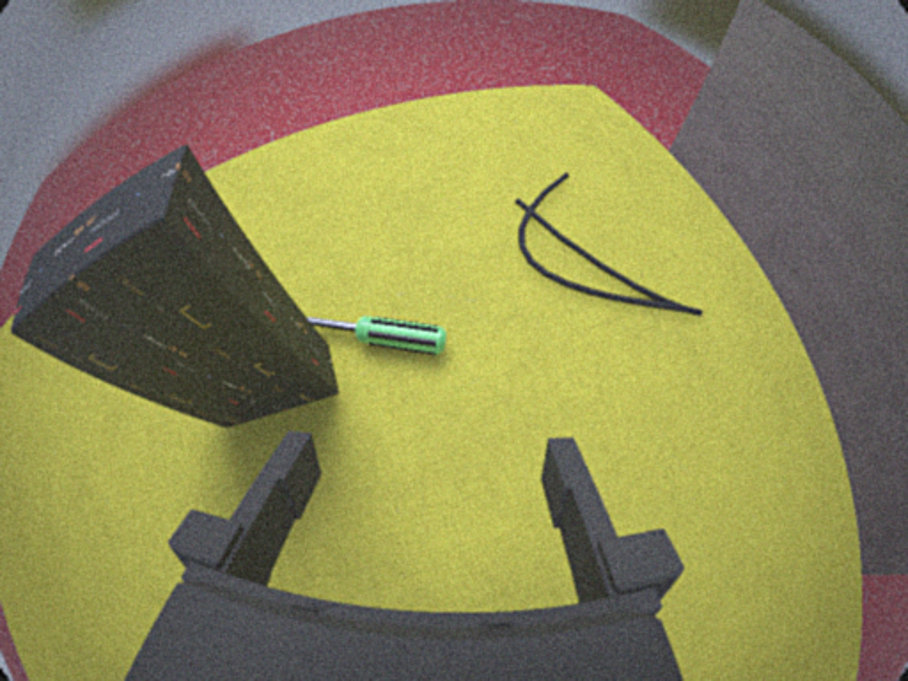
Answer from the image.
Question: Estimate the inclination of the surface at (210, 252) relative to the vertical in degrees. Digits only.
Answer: 0

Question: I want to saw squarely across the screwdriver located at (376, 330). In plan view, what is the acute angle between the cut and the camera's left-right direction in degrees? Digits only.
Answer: 84

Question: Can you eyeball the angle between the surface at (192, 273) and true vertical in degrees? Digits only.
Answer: 0

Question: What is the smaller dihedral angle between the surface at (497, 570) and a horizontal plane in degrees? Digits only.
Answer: 0

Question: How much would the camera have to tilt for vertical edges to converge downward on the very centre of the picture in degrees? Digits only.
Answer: 23

